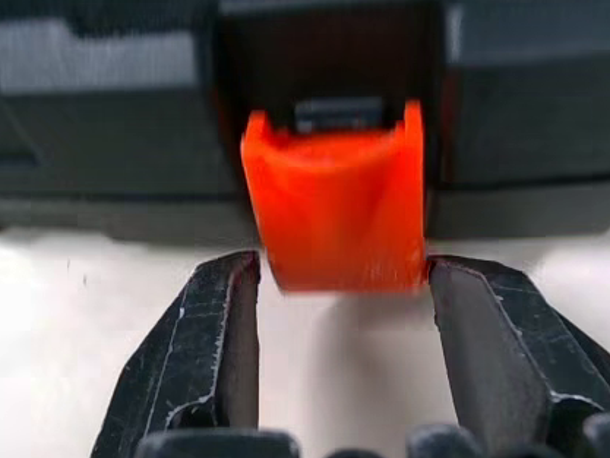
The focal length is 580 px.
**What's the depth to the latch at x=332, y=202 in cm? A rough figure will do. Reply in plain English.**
It's roughly 9 centimetres from the lens.

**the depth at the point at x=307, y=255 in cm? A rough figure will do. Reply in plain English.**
10 centimetres from the camera.

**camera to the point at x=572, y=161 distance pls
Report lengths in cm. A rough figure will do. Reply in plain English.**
Around 9 centimetres.

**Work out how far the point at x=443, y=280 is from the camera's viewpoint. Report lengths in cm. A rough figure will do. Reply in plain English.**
I'd say 10 centimetres.

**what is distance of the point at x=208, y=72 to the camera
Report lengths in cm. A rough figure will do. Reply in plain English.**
I'd estimate 8 centimetres.

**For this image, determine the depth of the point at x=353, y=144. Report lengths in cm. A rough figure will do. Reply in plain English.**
Maybe 9 centimetres.

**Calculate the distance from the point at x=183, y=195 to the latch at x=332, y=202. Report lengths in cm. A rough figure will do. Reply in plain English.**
Best guess: 3 centimetres.

